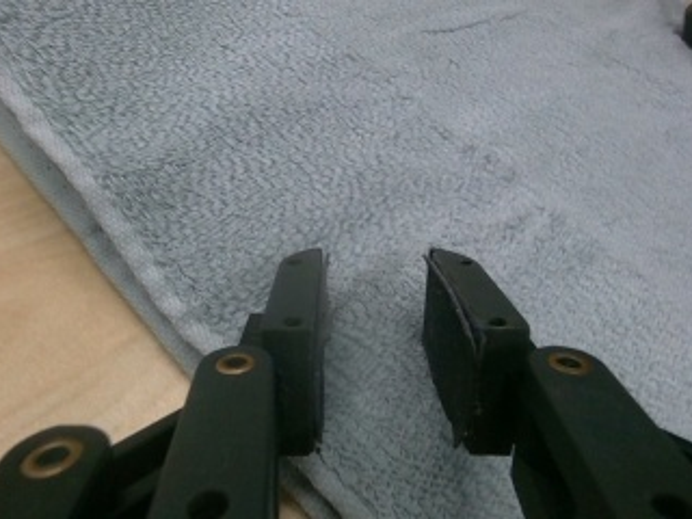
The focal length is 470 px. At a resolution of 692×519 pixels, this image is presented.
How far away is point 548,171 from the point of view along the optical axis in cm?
17.2

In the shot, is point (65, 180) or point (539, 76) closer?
point (65, 180)

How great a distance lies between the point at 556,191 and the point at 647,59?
132mm

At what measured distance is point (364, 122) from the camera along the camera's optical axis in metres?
0.153

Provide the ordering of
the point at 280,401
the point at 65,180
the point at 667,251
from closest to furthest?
the point at 280,401
the point at 65,180
the point at 667,251

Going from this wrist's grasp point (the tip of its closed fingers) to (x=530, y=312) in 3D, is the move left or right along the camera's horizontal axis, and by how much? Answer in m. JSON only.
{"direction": "right", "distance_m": 0.042}

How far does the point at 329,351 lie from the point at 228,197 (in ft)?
0.145

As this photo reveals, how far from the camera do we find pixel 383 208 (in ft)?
0.428

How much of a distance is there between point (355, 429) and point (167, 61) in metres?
0.112

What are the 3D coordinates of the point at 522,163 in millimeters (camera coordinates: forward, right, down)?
(169, 63, -34)

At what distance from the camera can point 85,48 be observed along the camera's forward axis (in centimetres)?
12.0

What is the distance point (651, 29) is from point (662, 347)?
0.209 m

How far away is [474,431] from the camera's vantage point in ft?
0.253

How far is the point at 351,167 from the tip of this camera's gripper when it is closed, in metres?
0.041

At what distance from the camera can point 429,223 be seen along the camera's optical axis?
5.26 inches

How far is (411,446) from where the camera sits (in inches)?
3.65

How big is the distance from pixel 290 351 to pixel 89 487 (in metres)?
0.031

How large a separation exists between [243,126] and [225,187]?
25 mm

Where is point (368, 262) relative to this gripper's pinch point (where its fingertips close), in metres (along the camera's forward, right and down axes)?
(0.001, 0.000, -0.007)

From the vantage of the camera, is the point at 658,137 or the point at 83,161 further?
the point at 658,137

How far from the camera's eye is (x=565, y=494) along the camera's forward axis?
6.1 cm

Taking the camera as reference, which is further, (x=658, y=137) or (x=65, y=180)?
(x=658, y=137)

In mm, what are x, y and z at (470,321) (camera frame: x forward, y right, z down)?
(77, 20, 10)

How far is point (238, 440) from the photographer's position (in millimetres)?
55

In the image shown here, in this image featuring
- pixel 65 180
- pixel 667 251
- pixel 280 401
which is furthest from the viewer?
pixel 667 251

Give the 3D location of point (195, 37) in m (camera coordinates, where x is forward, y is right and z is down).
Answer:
(0.144, -0.047, -0.069)

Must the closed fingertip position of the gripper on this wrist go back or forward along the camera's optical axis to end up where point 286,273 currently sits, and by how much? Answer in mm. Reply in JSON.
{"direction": "back", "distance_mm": 24}
